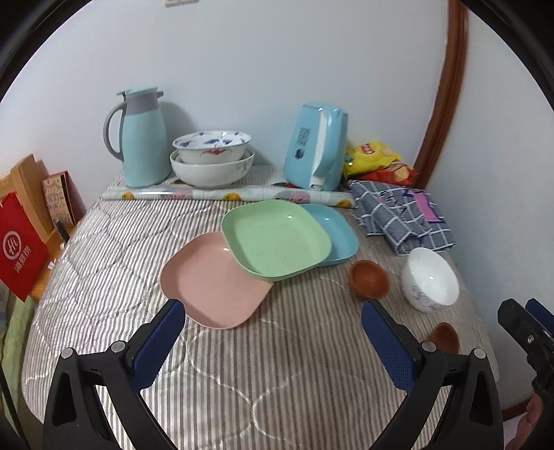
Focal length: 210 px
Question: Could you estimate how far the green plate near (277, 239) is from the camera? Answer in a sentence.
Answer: The camera is 327 mm from the green plate near (277, 239).

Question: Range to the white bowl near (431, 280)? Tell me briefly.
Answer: Around 313 mm.

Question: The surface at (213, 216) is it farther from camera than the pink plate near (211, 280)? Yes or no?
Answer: Yes.

